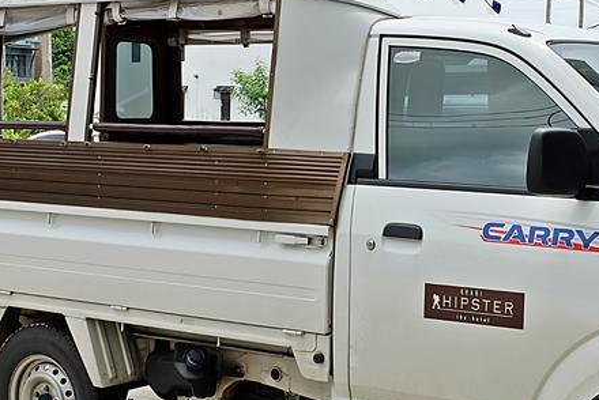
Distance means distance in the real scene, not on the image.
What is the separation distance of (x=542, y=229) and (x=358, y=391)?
1049 mm

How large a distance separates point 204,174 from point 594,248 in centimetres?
179

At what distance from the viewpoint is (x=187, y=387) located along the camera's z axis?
5.59 meters

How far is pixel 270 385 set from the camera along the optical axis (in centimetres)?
541

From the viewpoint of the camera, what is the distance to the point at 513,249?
4.49 meters

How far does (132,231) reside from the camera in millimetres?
5612

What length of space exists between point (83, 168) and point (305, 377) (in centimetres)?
147

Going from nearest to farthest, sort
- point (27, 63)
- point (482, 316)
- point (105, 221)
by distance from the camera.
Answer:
point (482, 316), point (105, 221), point (27, 63)

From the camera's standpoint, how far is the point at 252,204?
16.9 ft

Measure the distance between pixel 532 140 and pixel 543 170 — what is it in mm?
116

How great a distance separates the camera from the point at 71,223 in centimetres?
584

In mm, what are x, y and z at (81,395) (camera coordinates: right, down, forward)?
(-1046, 940, 5915)

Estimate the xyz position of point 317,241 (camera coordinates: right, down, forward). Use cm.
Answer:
(8, 17, 500)

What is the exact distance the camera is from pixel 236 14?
5.39m

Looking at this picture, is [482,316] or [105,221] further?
[105,221]

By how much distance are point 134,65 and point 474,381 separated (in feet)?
8.77

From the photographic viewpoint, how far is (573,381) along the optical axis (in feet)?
14.3

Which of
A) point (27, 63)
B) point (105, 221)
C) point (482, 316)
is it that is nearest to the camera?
point (482, 316)

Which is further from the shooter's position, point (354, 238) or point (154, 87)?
point (154, 87)

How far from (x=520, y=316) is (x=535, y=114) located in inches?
31.8

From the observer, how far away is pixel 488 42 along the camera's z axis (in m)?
4.82

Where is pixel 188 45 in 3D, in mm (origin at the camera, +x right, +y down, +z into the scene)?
(-592, -829, 6572)

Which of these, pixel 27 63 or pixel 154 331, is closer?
pixel 154 331
